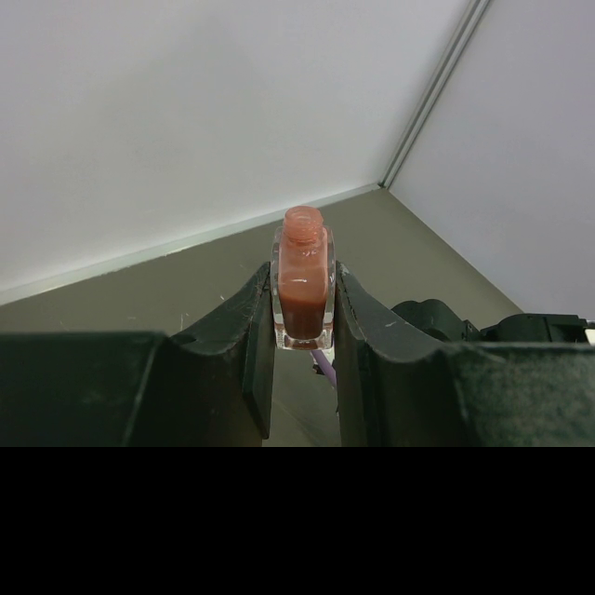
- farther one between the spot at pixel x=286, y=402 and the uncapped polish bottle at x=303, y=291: the spot at pixel x=286, y=402
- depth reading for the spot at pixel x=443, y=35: 29.3 in
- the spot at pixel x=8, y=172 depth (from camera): 16.5 in
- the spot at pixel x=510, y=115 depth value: 28.7 in
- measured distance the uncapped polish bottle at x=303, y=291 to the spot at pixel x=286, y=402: 17.8 in
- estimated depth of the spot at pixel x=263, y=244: 27.8 in
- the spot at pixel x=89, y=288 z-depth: 21.4 in
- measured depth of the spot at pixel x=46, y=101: 15.5 in
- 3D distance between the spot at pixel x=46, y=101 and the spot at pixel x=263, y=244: 16.2 in
